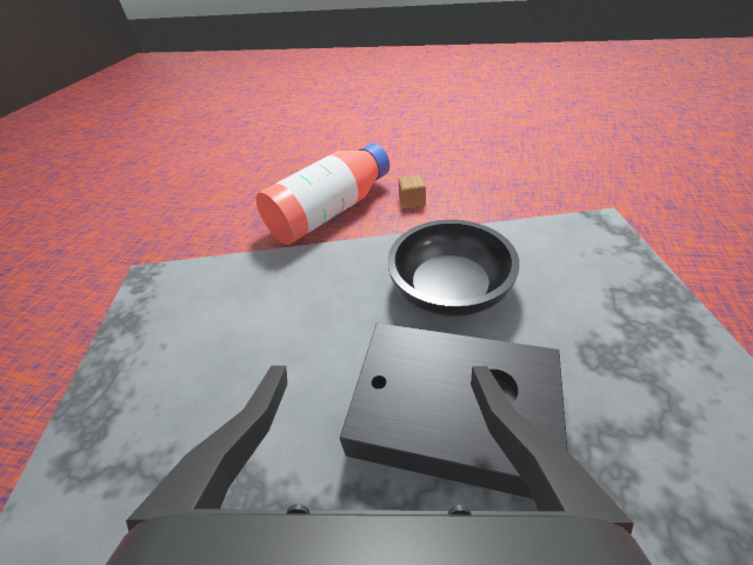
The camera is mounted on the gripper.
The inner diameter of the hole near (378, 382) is 0.8cm.
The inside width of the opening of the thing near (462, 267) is 7.2cm.
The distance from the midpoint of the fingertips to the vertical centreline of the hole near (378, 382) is 1.5cm.
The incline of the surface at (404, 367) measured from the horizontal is 0°.
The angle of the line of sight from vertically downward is 46°.
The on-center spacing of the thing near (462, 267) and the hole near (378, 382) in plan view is 9.6cm.
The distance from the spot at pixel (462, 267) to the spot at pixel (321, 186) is 12.1cm.
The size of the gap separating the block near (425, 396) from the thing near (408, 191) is 14.0cm.
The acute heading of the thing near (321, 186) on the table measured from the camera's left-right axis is 46°.
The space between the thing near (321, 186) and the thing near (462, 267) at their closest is 6.8cm.
